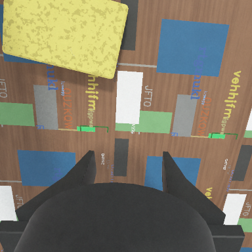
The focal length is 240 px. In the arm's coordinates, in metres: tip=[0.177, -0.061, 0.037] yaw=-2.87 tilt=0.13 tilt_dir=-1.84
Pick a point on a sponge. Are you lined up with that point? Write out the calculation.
Sponge: at (66, 33)
Spot straight below the gripper: (128, 99)
Error right in the picture ≈ -0.048 m
Error up in the picture ≈ 0.069 m
Picture right, in the arm's axes = (cos(yaw), sin(yaw)) = (cos(-2.87), sin(-2.87)) = (-0.963, -0.268)
Picture up, in the arm's axes = (-sin(yaw), cos(yaw)) = (0.268, -0.963)
Move = error right × picture right + error up × picture up = -0.048 × (-0.963, -0.268) + 0.069 × (0.268, -0.963) = (0.065, -0.054) m
New position = tip + move = (0.177, -0.061) + (0.065, -0.054) = (0.242, -0.115) m
Distance to move = √(0.065² + (-0.054)²) = 0.085 m
Lined up (within 0.02 m)? 0.085 ≥ 0.02, so no
